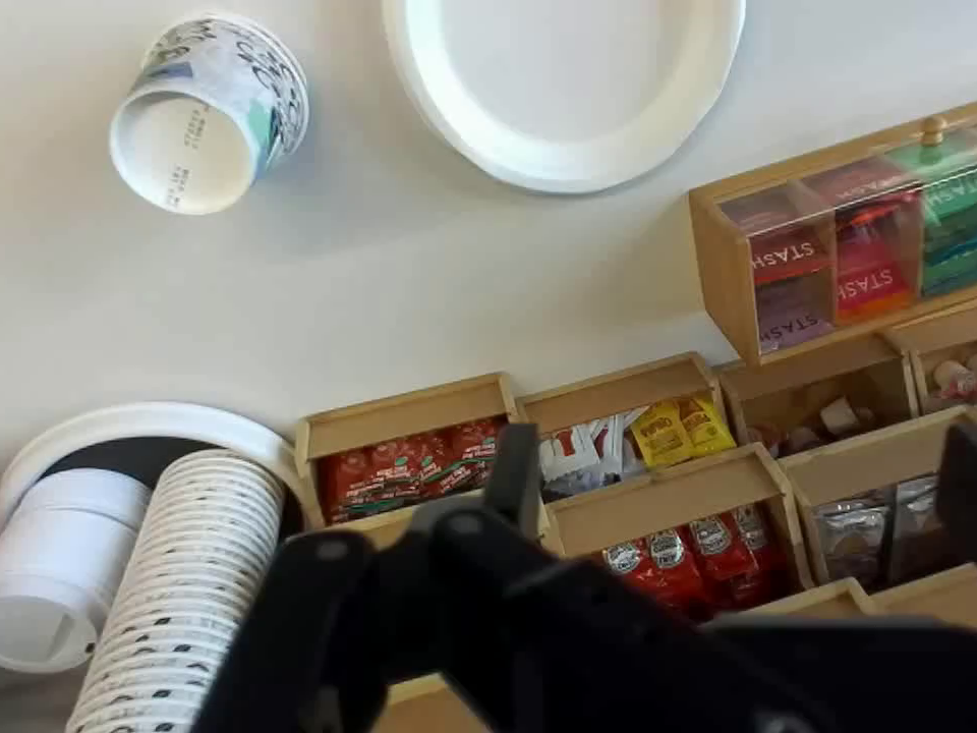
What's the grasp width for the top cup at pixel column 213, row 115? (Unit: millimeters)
82 millimetres
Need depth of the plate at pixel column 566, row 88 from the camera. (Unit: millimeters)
496 millimetres
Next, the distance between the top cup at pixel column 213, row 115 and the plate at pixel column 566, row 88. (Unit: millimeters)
229 millimetres
